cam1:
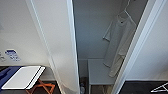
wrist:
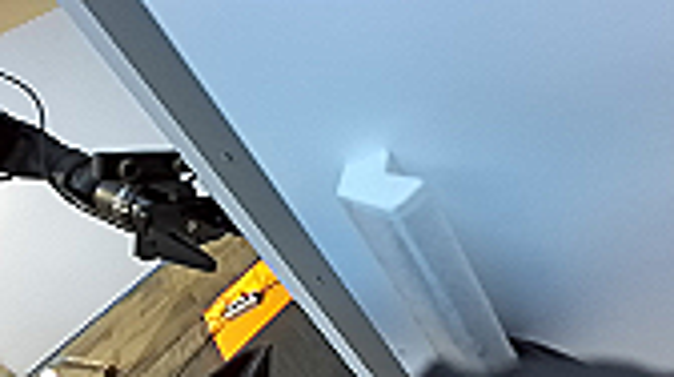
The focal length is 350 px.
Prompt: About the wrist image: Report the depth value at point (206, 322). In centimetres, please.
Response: 211

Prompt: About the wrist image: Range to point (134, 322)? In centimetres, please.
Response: 261

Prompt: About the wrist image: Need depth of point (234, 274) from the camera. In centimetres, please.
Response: 241

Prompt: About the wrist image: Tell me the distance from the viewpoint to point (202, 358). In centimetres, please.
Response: 186

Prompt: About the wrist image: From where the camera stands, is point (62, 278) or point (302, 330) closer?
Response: point (302, 330)

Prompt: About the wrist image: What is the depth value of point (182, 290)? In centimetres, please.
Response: 262

